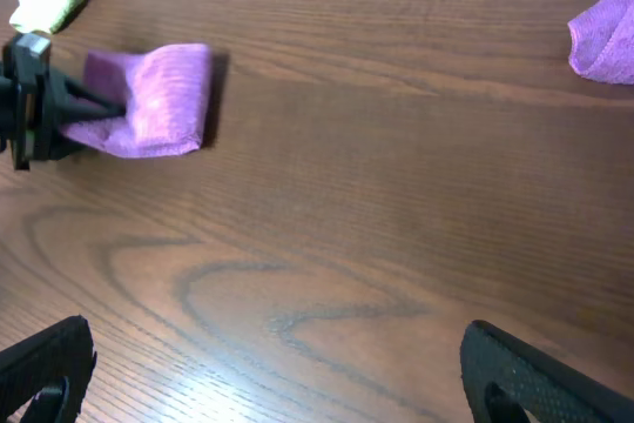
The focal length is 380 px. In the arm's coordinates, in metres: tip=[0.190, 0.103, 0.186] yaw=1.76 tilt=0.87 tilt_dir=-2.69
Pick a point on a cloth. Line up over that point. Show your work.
Cloth: pixel (160, 80)
Going straight down, the gripper lands at: (355, 365)
Offset right in the image: about -0.162 m
Offset up in the image: about 0.257 m
Image right, in the arm's axes = (cos(yaw), sin(yaw)) = (cos(1.76), sin(1.76)) = (-0.188, 0.982)
Image up, in the arm's axes = (-sin(yaw), cos(yaw)) = (-0.982, -0.188)
Move = offset right * image right + offset up * image up = -0.162 * (-0.188, 0.982) + 0.257 * (-0.982, -0.188) = (-0.222, -0.207) m
Target = tip + move = (0.190, 0.103) + (-0.222, -0.207) = (-0.032, -0.104) m
Distance to move = sqrt((-0.222)^2 + (-0.207)^2) = 0.304 m
Lined up already (within 0.02 m)? 0.304 >= 0.02, so no
